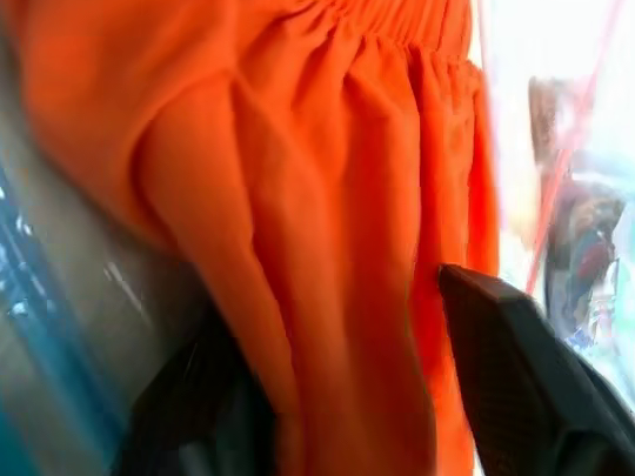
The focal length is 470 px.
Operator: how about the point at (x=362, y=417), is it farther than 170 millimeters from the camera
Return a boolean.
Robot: False
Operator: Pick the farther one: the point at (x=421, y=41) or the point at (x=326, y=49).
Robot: The point at (x=421, y=41)
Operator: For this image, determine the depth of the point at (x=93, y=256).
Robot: 74 millimeters
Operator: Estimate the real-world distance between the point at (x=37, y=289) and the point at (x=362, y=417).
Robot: 56 millimeters
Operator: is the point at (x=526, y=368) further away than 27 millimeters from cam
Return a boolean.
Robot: True
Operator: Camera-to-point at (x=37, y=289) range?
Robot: 71 millimeters
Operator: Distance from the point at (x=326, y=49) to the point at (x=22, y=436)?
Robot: 81 millimeters
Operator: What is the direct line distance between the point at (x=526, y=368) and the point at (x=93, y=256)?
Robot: 68 millimeters
